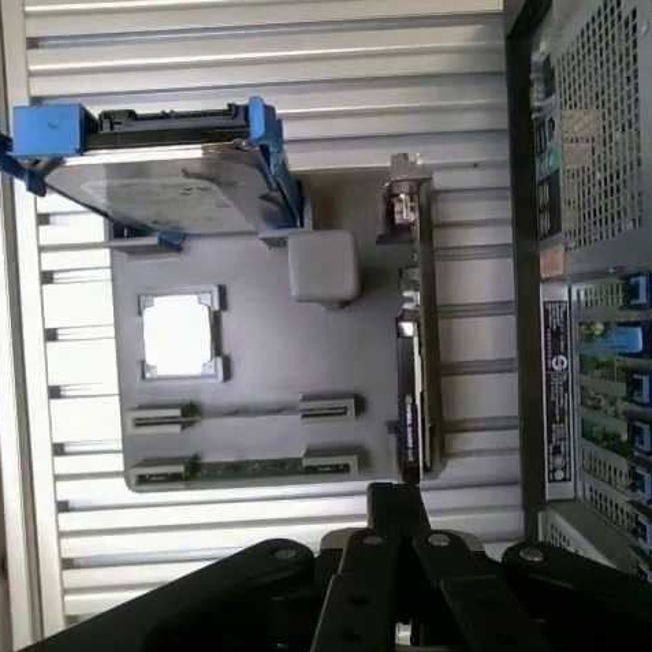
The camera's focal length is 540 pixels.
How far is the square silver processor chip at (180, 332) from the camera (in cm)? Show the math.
True size ≈ 5.3 cm
Opposite edges: (179, 295), (183, 376)
Apparent size = sqrt((183 - 179)^2 + (376 - 295)^2) = 81 px
Depth = focal length * true size / apparent size = 540 * 5.3 / 81 = 35.3 cm
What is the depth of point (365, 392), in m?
0.36
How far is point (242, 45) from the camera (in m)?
0.37
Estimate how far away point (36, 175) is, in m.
0.23
